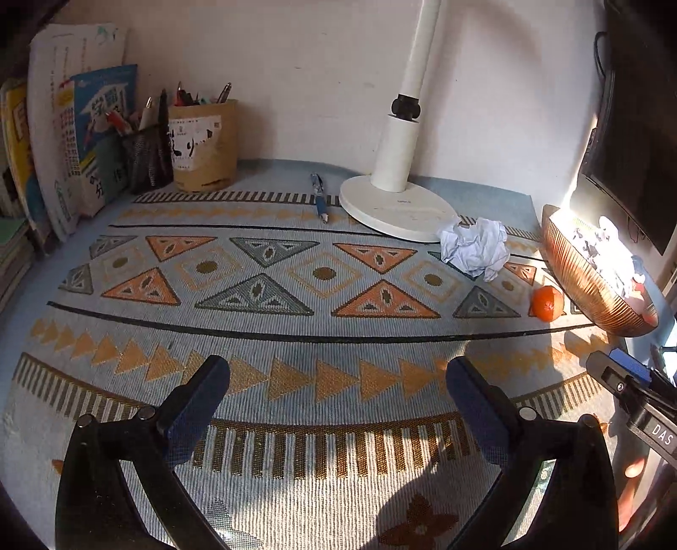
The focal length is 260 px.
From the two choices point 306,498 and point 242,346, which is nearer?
point 306,498

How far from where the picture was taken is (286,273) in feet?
0.686

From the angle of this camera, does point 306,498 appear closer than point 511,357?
Yes

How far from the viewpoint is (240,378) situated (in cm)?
13.8

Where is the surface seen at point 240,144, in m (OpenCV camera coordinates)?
(-0.146, -0.213, 0.344)

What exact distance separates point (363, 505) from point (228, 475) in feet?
0.226

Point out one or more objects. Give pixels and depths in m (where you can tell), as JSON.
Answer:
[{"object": "cardboard pen holder", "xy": [205, 144], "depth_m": 0.255}, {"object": "mesh pen cup", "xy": [145, 158]}, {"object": "woven cloth", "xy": [296, 380], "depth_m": 0.143}, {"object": "blue pen", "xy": [320, 197], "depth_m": 0.302}]

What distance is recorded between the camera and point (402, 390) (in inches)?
5.77

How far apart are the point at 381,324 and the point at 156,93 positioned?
1.492ft

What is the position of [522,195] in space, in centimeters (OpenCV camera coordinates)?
(38.1, -17.7, 40.7)

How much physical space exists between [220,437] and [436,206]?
1.117 feet

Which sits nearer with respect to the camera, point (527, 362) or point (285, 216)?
point (527, 362)

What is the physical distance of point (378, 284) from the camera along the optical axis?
214mm

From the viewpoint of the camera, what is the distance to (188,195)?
29.2 cm

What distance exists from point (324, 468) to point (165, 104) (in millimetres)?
452

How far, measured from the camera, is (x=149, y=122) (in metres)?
0.235

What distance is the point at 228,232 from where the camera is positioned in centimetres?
24.0

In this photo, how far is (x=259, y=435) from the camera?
11.5 centimetres
